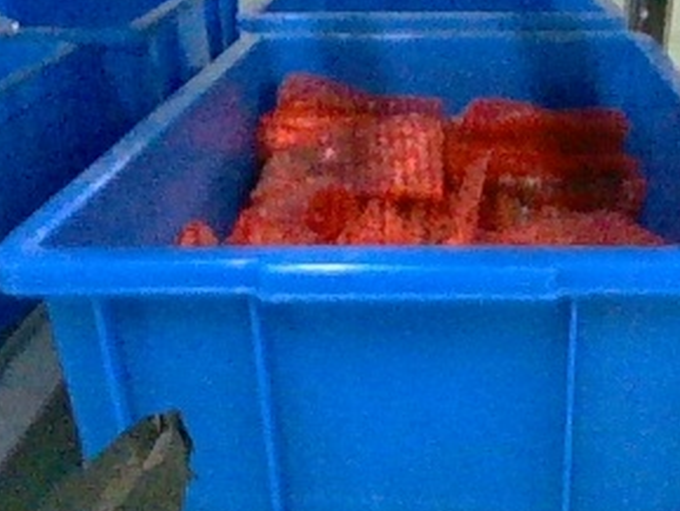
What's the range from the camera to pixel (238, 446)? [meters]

Around 0.439 m.

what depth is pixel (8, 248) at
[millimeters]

Around 420 mm.

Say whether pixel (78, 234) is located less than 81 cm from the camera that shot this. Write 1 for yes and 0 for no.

1

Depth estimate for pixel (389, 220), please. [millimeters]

Around 640 mm.

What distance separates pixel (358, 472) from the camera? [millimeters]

Around 437 mm.

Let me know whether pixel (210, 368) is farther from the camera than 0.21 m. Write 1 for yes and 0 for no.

1

